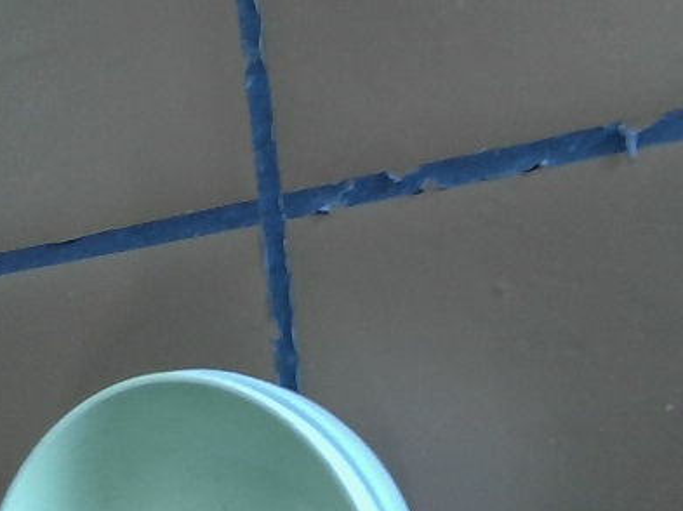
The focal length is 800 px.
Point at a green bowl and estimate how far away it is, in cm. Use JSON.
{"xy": [192, 491], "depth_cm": 28.0}
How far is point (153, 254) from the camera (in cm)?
32.1
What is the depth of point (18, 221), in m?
0.35
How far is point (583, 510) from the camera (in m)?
0.25
